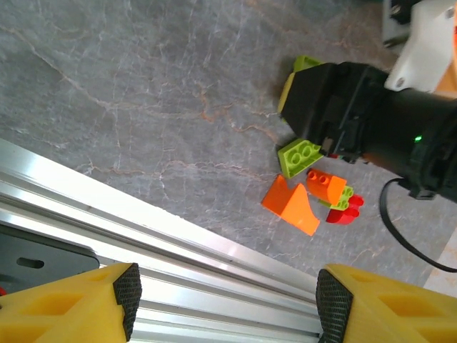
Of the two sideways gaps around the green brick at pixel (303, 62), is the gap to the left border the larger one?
Yes
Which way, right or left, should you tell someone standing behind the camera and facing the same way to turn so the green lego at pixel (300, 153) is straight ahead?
Right
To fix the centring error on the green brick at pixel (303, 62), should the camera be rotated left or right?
Right
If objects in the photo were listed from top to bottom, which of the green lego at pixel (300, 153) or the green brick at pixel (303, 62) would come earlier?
The green brick
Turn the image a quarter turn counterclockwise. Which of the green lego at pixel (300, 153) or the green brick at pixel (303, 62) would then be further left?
The green brick
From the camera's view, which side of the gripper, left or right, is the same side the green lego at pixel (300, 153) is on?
Right
